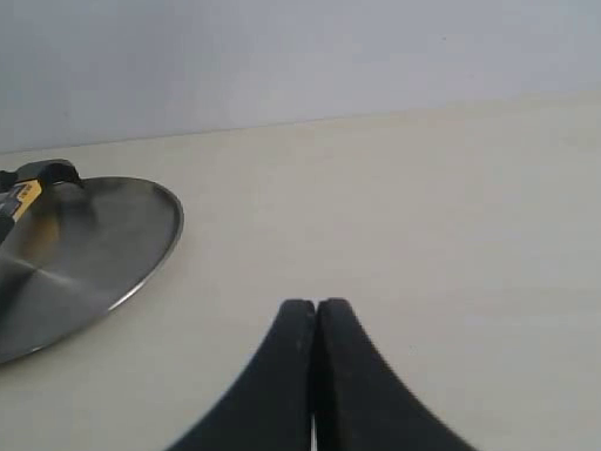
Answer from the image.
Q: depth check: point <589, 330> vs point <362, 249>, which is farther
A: Point <362, 249>.
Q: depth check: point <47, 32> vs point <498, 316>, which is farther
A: Point <47, 32>.
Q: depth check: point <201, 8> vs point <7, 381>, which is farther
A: Point <201, 8>.
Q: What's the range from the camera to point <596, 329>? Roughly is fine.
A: 37 centimetres.
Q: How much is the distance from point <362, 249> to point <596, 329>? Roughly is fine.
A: 18 centimetres.
